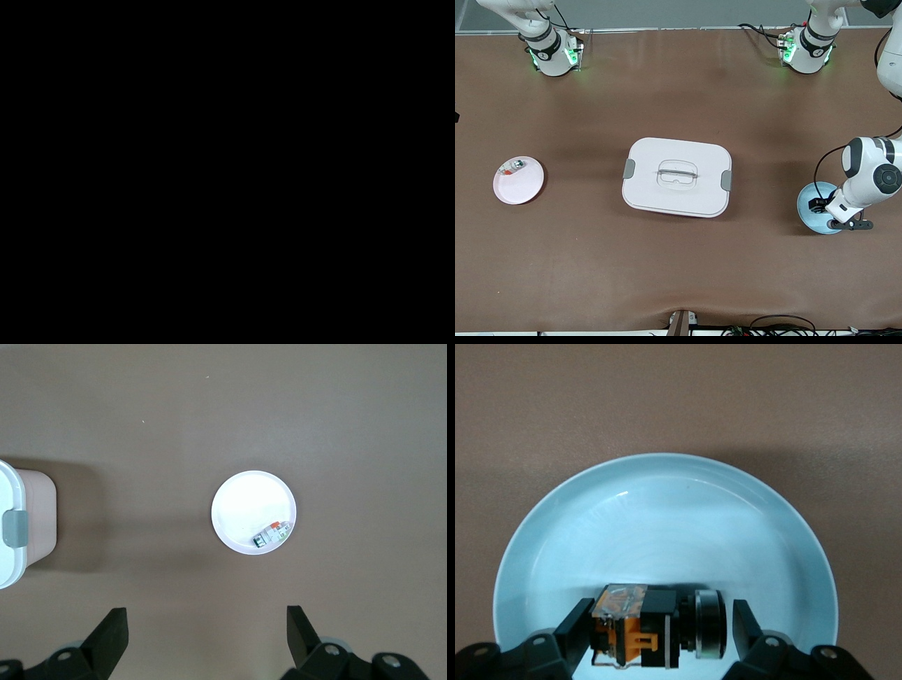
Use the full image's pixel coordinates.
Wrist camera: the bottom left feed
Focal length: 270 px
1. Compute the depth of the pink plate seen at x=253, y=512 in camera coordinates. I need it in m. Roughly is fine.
0.60 m.
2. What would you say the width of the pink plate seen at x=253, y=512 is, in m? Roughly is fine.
0.19 m.
